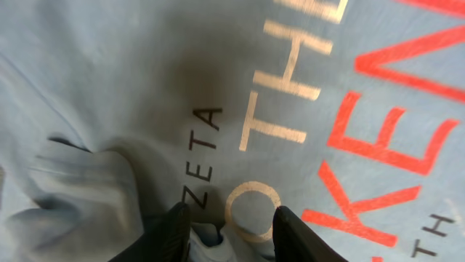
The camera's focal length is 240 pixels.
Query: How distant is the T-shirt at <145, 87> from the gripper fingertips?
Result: 0.073 m away.
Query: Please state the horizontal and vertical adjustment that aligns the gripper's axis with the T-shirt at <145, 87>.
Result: The gripper should go 0.043 m left and 0.040 m up.
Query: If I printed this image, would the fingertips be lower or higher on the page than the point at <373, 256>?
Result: In the image, the fingertips appear higher than the point at <373, 256>.
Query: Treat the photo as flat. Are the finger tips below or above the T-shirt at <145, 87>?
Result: In the photo, the finger tips are below the T-shirt at <145, 87>.
